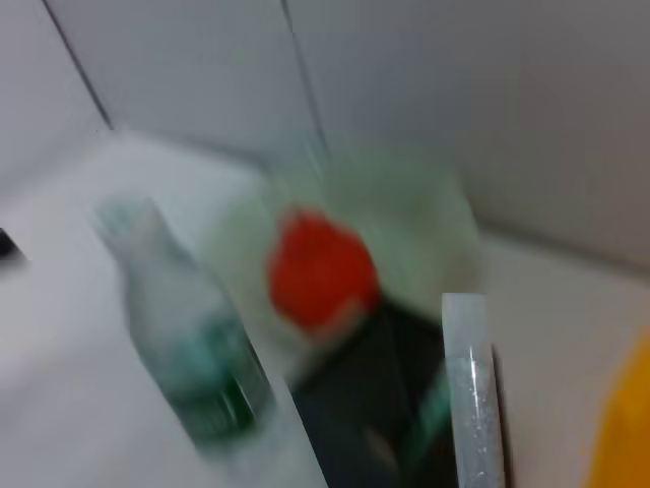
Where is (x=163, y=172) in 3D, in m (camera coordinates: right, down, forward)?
(-0.188, -0.082, 0.688)

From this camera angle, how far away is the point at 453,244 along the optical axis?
0.484 m

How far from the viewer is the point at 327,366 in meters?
0.304

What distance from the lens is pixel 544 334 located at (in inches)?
15.86

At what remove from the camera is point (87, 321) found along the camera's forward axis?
52.6 cm

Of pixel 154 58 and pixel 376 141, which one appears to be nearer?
pixel 376 141

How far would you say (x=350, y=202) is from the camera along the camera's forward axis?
55.3 cm

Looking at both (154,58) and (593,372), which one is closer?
(593,372)

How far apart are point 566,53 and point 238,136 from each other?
1.319ft

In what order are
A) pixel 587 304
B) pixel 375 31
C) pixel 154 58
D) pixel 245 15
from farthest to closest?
pixel 154 58 → pixel 245 15 → pixel 375 31 → pixel 587 304

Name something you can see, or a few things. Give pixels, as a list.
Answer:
- trash can (625, 428)
- knife (468, 398)

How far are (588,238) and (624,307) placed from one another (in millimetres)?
90

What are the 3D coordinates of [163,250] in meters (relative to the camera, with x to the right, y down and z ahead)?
(-0.089, 0.003, 0.326)

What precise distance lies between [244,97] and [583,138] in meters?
0.360

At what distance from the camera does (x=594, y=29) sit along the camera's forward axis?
38.4 cm

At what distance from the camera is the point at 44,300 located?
563mm

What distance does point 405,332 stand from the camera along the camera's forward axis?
313mm

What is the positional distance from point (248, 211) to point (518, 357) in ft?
0.821
